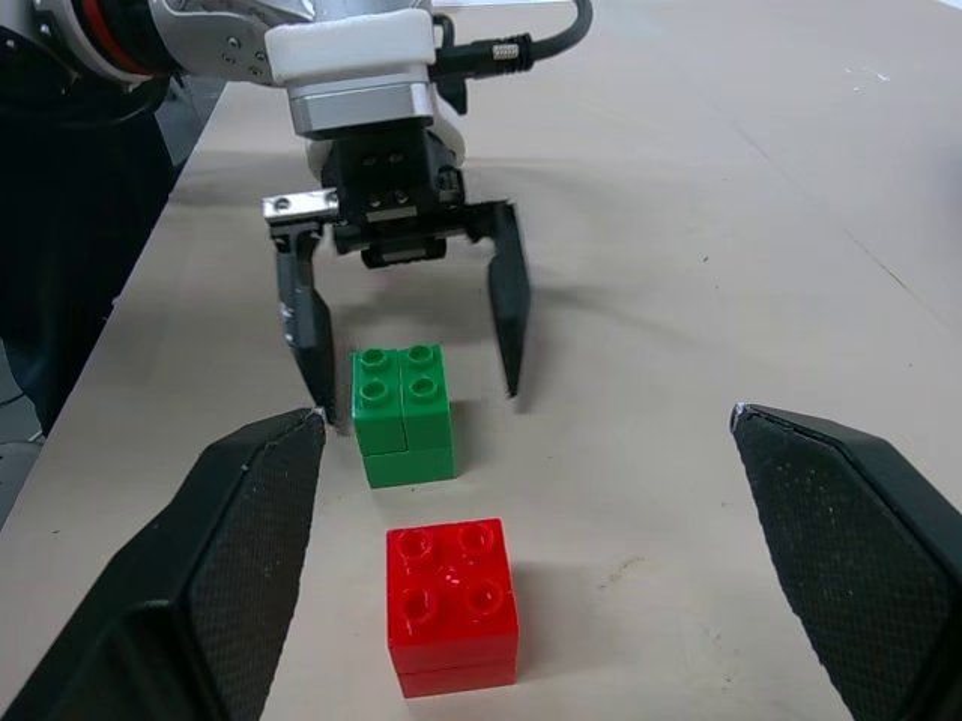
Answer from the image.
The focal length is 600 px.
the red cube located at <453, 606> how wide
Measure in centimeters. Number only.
3.0
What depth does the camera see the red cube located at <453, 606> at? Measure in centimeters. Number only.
13.8
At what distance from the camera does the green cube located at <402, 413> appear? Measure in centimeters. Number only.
18.3
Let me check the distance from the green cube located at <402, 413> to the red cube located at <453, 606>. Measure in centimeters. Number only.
6.3
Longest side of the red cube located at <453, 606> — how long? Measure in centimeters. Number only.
4.4
